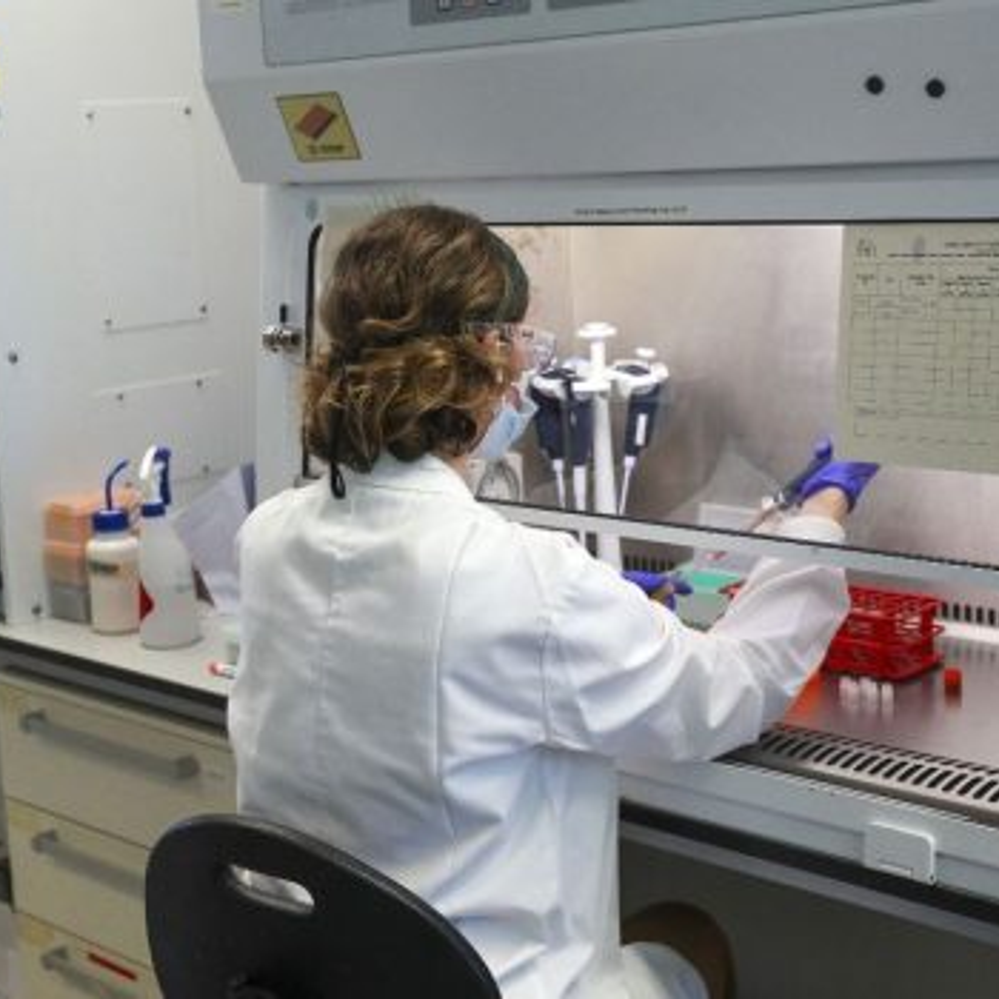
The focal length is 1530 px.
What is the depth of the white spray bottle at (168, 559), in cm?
212.9
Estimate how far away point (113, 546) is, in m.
2.178
